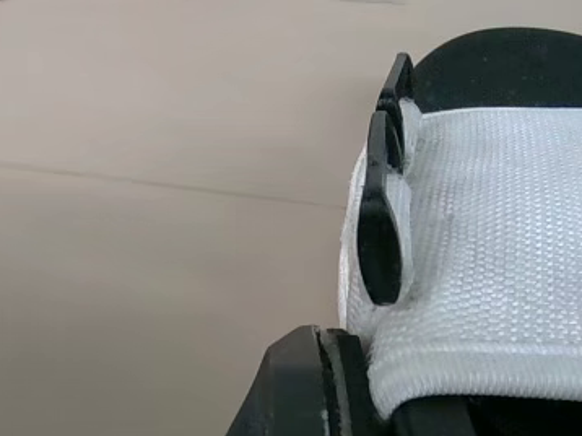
what depth is point (431, 117) at
Use meters. Just the number.
0.127
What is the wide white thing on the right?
It is a band of woven fabric, like a strap.
In terms of distance to the camera, which is greater: point (407, 425) or the woven strap at (581, 235)?
woven strap at (581, 235)
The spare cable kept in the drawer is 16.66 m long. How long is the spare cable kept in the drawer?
16.66 m
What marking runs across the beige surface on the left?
A thin, darker line
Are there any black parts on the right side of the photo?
Yes, there are.
